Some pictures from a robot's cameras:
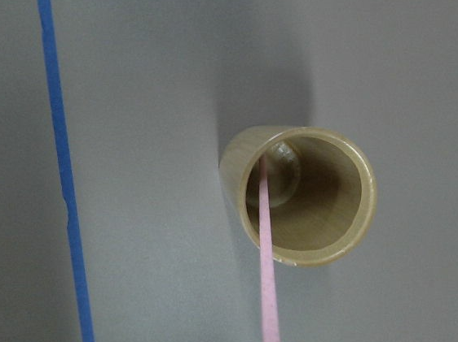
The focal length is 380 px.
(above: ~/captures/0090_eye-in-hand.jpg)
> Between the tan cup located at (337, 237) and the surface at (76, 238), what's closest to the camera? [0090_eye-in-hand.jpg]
the tan cup located at (337, 237)
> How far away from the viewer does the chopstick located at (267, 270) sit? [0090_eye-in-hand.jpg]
185 mm
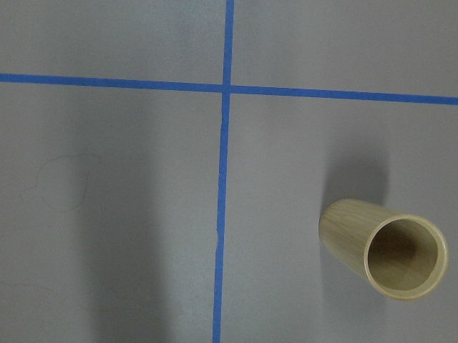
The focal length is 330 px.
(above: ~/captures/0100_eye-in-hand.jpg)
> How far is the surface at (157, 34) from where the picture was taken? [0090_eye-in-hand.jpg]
312 mm
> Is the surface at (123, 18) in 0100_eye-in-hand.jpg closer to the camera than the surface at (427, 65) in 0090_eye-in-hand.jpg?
no
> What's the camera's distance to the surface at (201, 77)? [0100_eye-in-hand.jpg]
412 mm
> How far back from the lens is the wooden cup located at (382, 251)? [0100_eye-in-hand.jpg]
398 mm
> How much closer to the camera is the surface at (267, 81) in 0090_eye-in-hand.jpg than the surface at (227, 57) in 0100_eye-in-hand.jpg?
85 mm
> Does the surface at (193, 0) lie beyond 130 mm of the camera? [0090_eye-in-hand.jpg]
yes
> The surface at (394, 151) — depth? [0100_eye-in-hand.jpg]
431 mm
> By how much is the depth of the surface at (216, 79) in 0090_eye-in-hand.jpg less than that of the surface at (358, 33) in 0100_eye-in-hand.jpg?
100 mm
